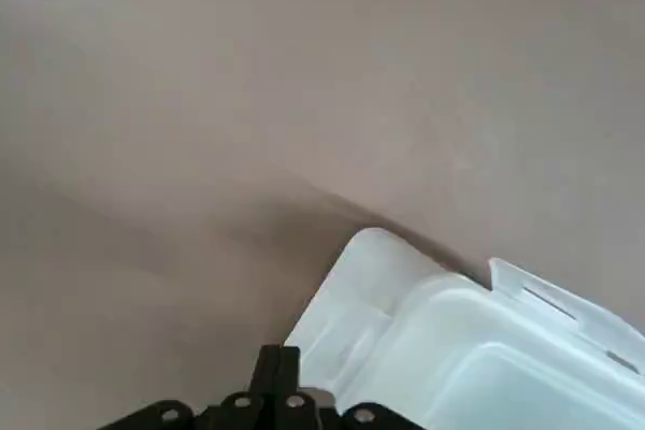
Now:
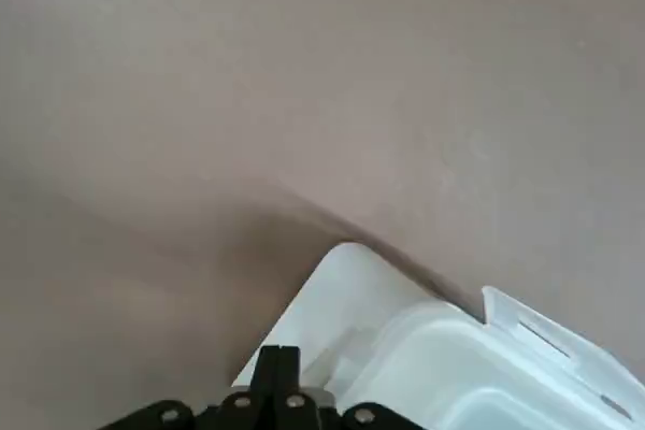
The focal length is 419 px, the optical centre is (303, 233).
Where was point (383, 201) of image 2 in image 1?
[399, 187]
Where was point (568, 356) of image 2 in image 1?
[572, 317]
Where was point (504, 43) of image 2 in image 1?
[506, 31]
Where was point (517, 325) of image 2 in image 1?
[521, 290]
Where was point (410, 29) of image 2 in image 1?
[414, 27]
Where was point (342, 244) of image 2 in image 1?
[364, 229]
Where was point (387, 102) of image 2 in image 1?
[397, 96]
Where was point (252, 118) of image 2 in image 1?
[275, 121]
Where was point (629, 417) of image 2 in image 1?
[635, 370]
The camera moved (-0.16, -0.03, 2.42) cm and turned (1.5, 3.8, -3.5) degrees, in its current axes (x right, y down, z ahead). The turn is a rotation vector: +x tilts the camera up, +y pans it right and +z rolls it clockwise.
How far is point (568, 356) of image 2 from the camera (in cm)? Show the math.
Same point in image 1: (572, 317)
Lens distortion: small
Corrected for the turn = (572, 317) rotated by (-1.5, -3.8, 3.5) degrees = (530, 340)
Disparity in x = 530 - 568 = -38 px
Pixels from centre = 530 - 303 = 227 px
Depth = (focal length · move right - pixels from centre · move ahead) / disparity = (419 · (-0.16) - 227 · 2.42) / (-38) = (-67.04 - 549.34) / (-38) = -616.38 / (-38) = 16.2 cm
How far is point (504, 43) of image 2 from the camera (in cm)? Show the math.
Same point in image 1: (506, 31)
Lens distortion: small
Corrected for the turn = (506, 31) rotated by (-1.5, -3.8, 3.5) degrees = (482, 61)
Disparity in x = 482 - 504 = -22 px
Pixels from centre = 482 - 303 = 179 px
Depth = (focal length · move right - pixels from centre · move ahead) / disparity = (419 · (-0.16) - 179 · 2.42) / (-22) = (-67.04 - 433.18) / (-22) = -500.22 / (-22) = 22.7 cm
